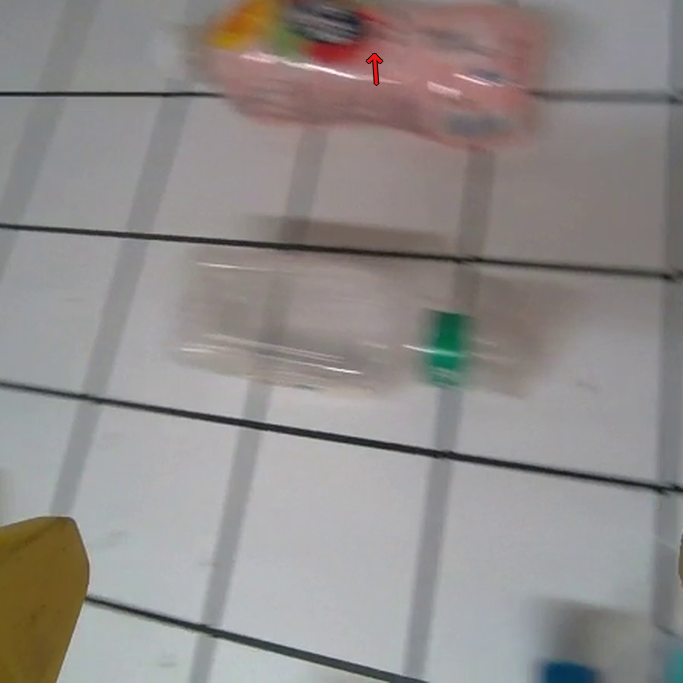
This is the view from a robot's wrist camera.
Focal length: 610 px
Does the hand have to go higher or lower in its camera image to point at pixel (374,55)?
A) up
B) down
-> A
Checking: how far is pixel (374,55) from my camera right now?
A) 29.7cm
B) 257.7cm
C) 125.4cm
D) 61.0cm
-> A
